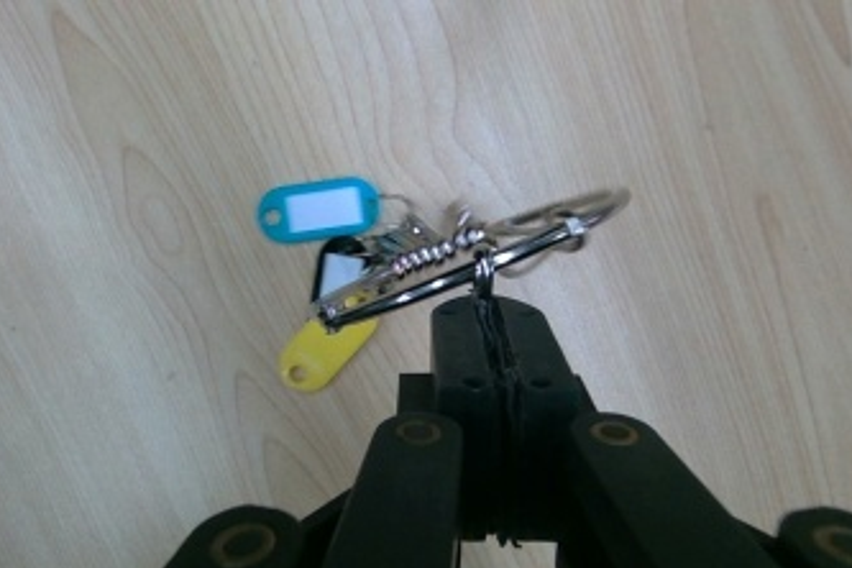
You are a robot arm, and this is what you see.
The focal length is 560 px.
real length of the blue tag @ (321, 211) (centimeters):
4.7
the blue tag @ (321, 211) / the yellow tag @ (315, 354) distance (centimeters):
5.5
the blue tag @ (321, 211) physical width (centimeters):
2.1
